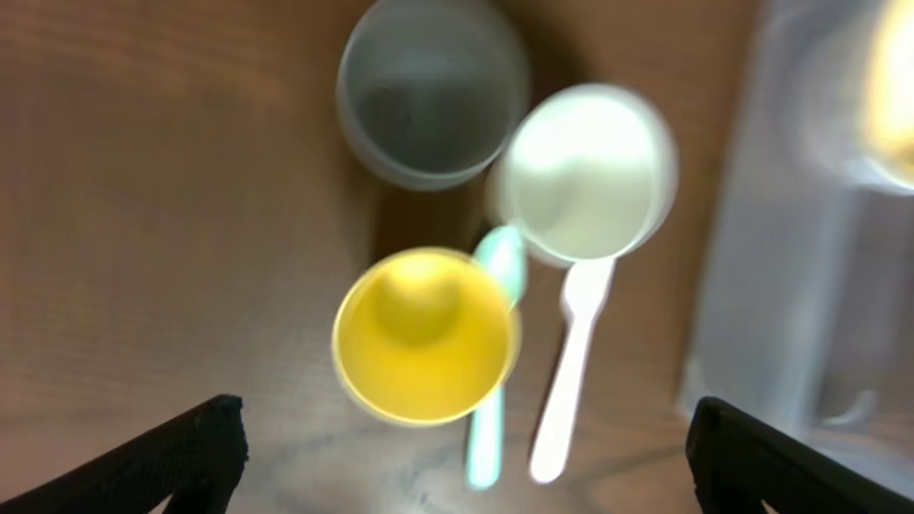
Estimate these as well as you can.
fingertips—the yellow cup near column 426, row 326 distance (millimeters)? About 180 mm from the yellow cup near column 426, row 326.
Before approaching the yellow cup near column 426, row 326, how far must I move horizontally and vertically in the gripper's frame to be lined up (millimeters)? The gripper should go 19 mm to the left and 85 mm down.
